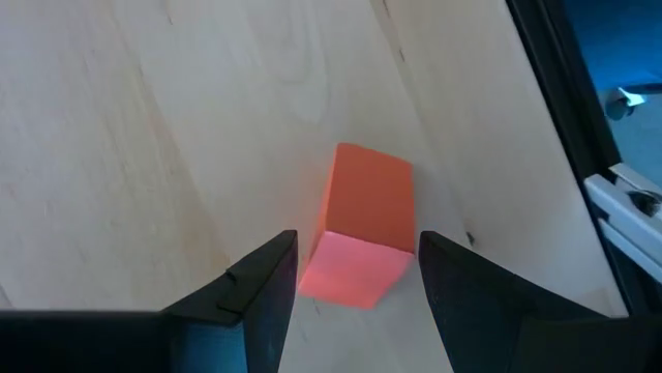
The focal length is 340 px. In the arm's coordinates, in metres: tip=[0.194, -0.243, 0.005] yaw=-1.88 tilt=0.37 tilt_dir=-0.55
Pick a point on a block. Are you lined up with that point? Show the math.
Block: at (359, 258)
Where the gripper would land: (364, 247)
Offset right in the picture ≈ -0.001 m
Offset up in the picture ≈ -0.003 m
Picture right, in the arm's axes = (cos(yaw), sin(yaw)) = (cos(-1.88), sin(-1.88)) = (-0.304, -0.953)
Picture up, in the arm's axes = (-sin(yaw), cos(yaw)) = (0.953, -0.304)
Move = offset right * picture right + offset up * picture up = -0.001 * (-0.304, -0.953) + (-0.003) * (0.953, -0.304) = (-0.003, 0.002) m
Target = tip + move = (0.194, -0.243) + (-0.003, 0.002) = (0.191, -0.241) m
Length of the move = sqrt((-0.003)^2 + 0.002^2) = 0.004 m
Lined up (within 0.02 m)? 0.004 < 0.02, so yes
